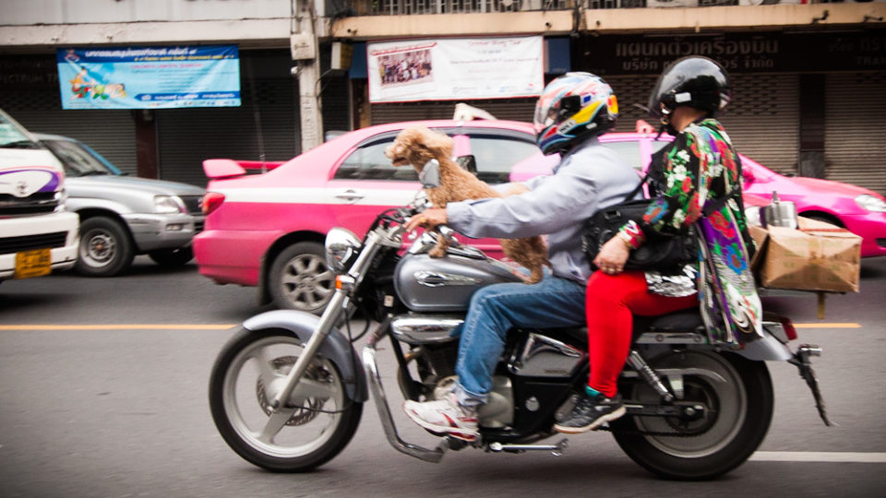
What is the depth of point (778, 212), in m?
3.785
